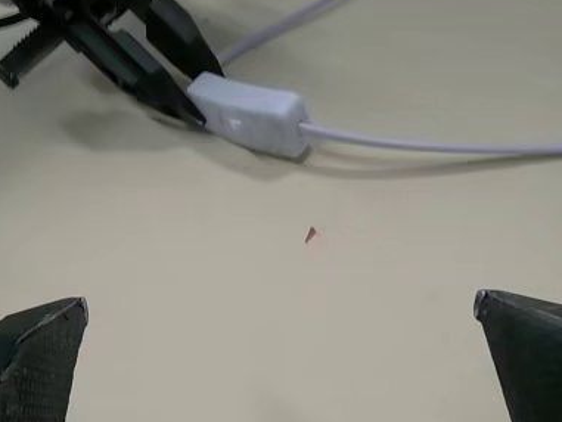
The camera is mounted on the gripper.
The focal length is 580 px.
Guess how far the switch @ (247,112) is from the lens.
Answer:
About 241 millimetres.
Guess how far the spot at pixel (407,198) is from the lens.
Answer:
About 222 millimetres.
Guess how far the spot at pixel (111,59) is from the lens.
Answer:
About 257 millimetres.
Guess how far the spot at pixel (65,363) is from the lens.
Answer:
About 88 millimetres.
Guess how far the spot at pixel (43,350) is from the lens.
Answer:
About 78 millimetres.
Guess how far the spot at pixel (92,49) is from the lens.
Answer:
About 258 millimetres.
